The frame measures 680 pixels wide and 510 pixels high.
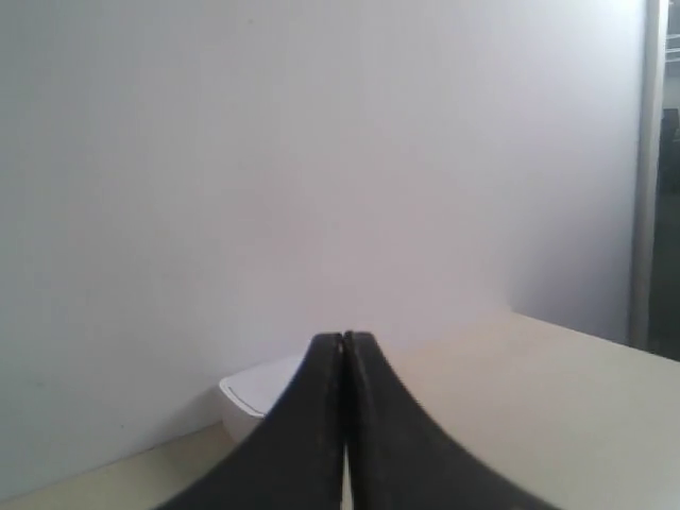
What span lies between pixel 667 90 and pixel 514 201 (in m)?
0.57

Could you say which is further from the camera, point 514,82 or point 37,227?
point 514,82

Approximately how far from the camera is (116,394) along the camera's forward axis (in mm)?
633

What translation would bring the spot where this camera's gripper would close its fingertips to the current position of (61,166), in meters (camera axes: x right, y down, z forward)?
(-0.295, -0.101, 0.439)

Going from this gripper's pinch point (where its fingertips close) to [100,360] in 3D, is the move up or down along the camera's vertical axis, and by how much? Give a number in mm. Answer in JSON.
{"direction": "down", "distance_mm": 119}

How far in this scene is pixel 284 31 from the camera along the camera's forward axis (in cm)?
69.0

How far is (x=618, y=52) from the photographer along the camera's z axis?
1.20m

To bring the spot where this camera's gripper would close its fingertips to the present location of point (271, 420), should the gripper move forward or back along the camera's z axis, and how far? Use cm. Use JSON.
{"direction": "back", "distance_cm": 3.9}

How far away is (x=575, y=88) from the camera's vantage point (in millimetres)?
1112

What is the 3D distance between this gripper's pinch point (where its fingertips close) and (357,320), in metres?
0.74

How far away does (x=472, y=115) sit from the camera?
93.8 centimetres

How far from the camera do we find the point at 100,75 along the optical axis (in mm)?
568

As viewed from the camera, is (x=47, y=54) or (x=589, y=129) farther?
(x=589, y=129)

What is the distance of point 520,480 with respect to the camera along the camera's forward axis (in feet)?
1.95

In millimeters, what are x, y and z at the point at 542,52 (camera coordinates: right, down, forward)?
(398, -348, 1027)

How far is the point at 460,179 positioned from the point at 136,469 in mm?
677

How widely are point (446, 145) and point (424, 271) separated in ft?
0.74

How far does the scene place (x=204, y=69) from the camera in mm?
635

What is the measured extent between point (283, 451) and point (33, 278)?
578 millimetres

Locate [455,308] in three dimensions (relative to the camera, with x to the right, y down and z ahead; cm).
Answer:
(22.4, 14.7, 100.0)

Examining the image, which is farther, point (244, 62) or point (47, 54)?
point (244, 62)

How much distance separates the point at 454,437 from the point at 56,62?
0.63 meters

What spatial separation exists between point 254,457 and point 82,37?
59.3cm

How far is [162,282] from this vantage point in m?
0.64

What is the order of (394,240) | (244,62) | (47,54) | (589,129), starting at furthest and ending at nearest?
(589,129) > (394,240) > (244,62) > (47,54)

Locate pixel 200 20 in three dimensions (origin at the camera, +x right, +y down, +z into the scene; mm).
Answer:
(-163, -249, 623)

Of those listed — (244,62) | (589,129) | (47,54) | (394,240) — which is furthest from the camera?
(589,129)
